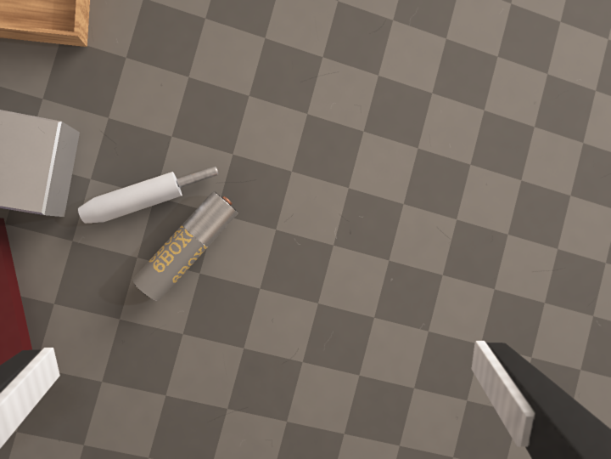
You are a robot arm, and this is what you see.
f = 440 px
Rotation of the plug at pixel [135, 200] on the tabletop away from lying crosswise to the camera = 20 deg
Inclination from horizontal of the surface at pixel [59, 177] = 90 deg
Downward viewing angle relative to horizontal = 82 deg
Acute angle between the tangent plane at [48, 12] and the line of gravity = 90 deg
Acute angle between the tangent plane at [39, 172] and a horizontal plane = 0 deg
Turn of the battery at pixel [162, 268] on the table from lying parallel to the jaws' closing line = 48 deg
